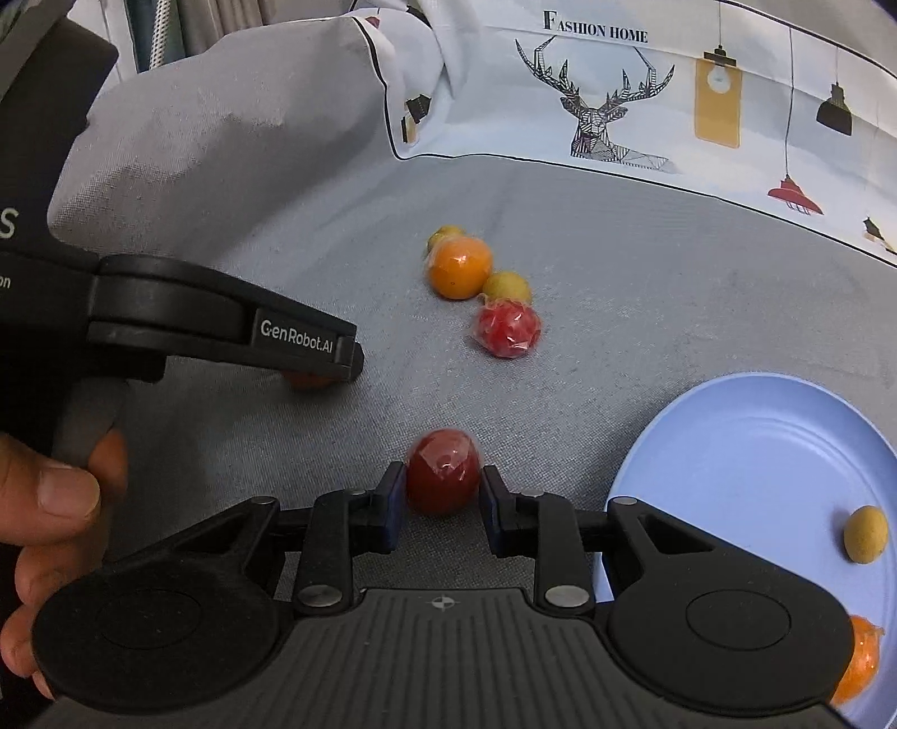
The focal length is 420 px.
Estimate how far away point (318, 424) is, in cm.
20.1
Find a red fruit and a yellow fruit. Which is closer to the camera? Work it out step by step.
Red fruit: pixel (443, 461), depth ≈ 13.8 cm
Yellow fruit: pixel (505, 284), depth ≈ 22.7 cm
Compare the depths: 13.8 < 22.7
Closer: red fruit
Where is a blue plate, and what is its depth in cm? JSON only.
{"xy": [761, 459], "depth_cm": 15.8}
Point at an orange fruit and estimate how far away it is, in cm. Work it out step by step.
Location: (459, 264)
Edge pixels: (426, 267), (491, 267)
Apparent span = 491 - 426 = 65 px
Actual span ≈ 3.8 cm
Distance from the camera = focal length × actual span / apparent span = 420 × 3.8 / 65 = 24.6 cm
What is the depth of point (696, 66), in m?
0.327
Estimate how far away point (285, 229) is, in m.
0.302
